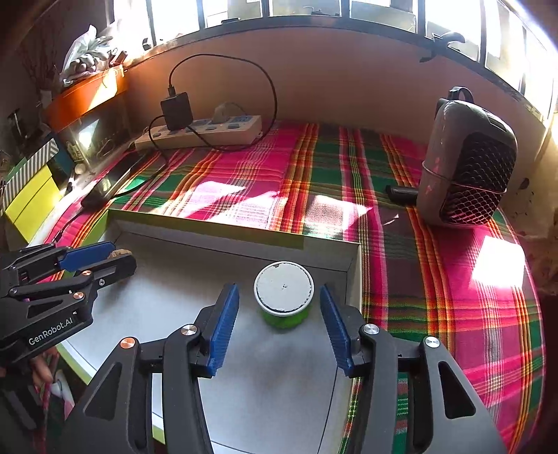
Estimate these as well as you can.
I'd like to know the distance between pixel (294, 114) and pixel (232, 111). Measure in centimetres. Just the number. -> 12.0
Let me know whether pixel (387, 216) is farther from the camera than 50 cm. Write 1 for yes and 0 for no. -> 0
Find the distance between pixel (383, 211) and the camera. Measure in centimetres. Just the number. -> 20.4
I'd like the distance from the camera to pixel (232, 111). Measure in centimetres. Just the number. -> 34.7
